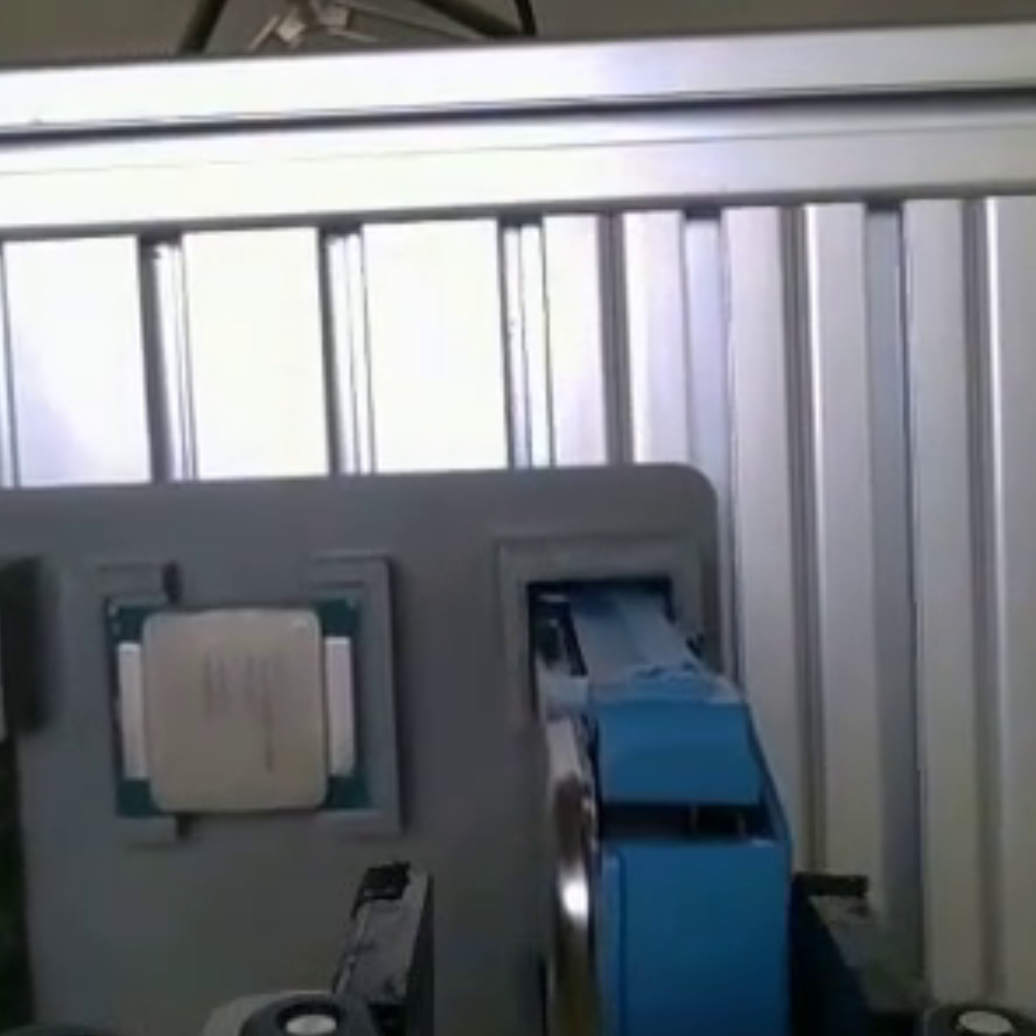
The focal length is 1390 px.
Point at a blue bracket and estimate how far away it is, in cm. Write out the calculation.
Pixel: (694, 841)
Endpoints: (600, 843), (780, 816)
Size in pixels = sqrt((780 - 600)**2 + (843 - 816)**2) = 182 px
True size ~ 2.1 cm
Distance from the camera = focal length * true size / size in pixels = 1390 * 2.1 / 182 = 16.0 cm
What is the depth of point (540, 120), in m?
0.304
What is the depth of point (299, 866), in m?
0.300
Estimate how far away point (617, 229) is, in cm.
30.5
